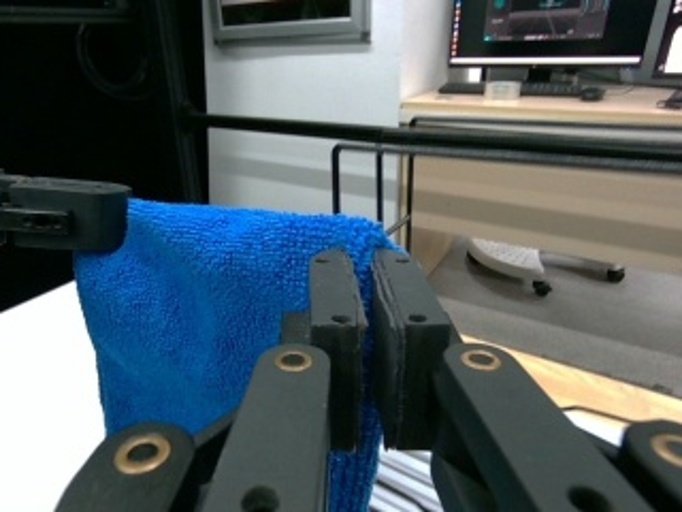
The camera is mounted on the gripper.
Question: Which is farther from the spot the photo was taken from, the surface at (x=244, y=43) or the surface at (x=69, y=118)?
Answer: The surface at (x=244, y=43) sits farther back.

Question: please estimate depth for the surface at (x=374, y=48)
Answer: Around 5 feet.

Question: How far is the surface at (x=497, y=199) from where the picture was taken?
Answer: It's 5 feet away.

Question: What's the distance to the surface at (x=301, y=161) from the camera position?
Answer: Roughly 6 feet.

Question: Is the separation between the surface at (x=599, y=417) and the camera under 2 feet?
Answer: Yep.

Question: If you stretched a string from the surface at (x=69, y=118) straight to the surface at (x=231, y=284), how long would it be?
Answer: 5 feet or so.

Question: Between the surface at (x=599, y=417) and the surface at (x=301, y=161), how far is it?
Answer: approx 5 feet

